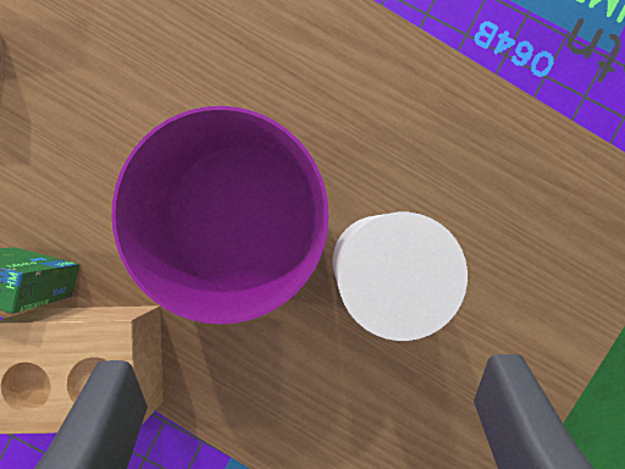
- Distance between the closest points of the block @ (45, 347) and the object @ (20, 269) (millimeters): 7 millimeters
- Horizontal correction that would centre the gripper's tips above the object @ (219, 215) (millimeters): 63 millimeters
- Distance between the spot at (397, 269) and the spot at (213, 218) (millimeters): 126 millimeters
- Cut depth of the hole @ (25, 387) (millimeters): 11 millimeters
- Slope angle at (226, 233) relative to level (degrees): 0°
